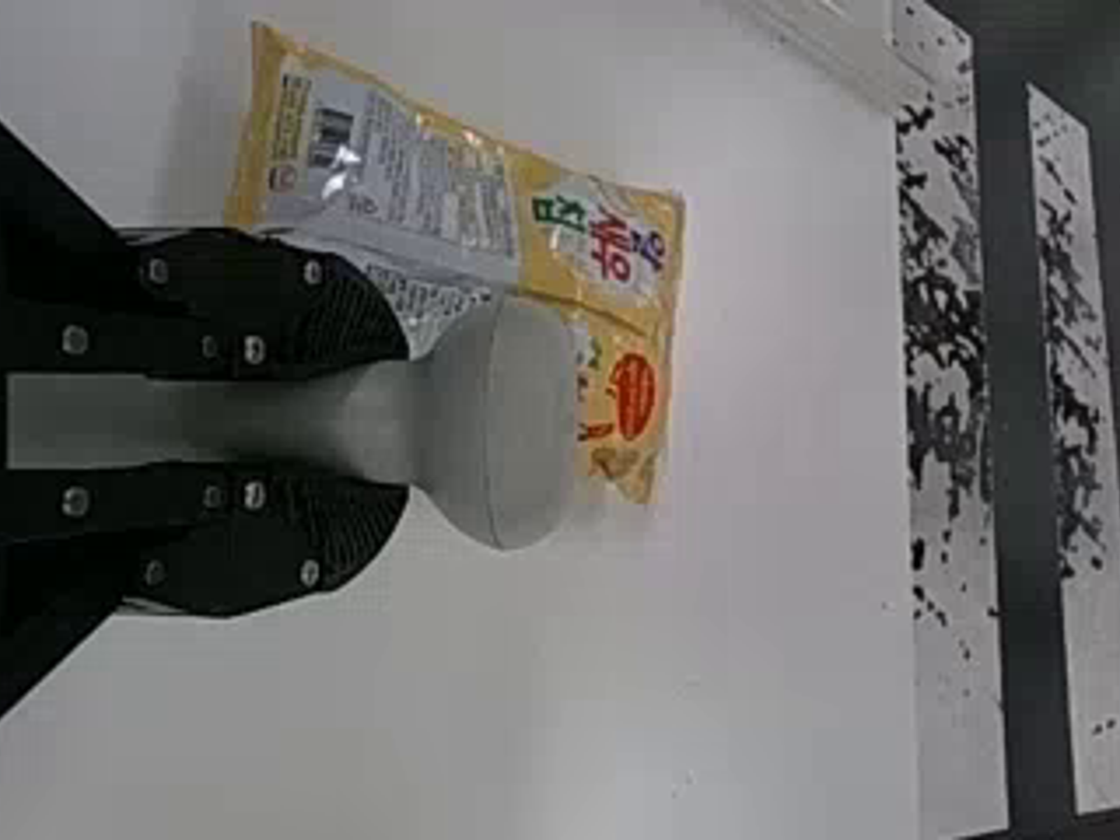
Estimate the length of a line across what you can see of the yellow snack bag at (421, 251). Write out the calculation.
Actual size: about 22.6 cm
Endpoints: (235, 174), (668, 353)
Size in the image = sqrt((668 - 235)^2 + (353 - 174)^2) = 469 px
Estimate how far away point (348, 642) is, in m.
0.349
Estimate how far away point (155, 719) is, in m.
0.303
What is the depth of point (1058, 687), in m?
2.052
